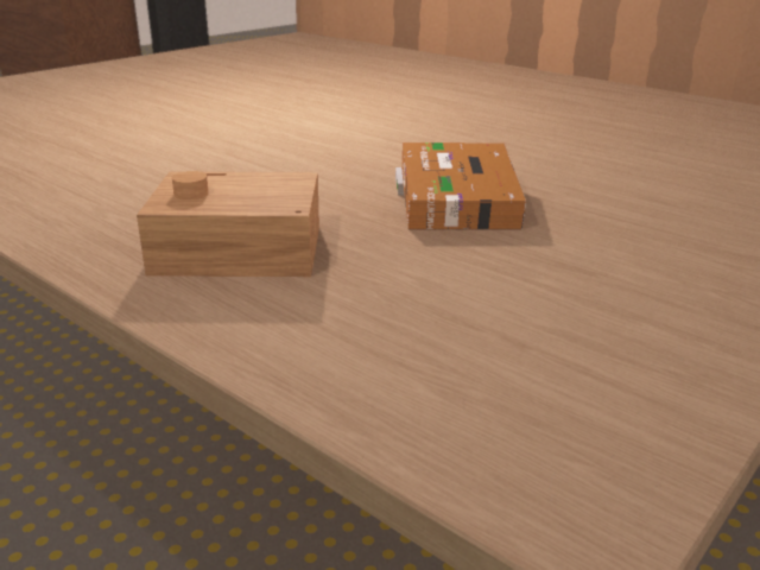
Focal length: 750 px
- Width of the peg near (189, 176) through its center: 1.3 inches
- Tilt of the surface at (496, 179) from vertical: 82°
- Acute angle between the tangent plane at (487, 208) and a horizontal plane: 82°
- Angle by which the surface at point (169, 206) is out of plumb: 90°
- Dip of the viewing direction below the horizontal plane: 27°
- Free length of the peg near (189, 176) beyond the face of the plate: 0.7 inches
